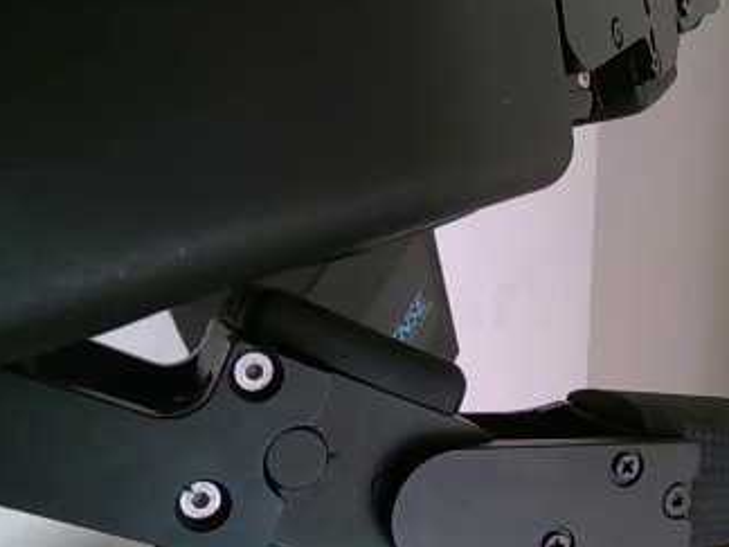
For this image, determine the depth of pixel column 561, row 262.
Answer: 0.485 metres
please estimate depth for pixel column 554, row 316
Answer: 0.482 metres
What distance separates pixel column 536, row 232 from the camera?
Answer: 0.444 metres
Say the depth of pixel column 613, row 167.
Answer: 0.515 metres
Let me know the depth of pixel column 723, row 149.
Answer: 0.490 metres
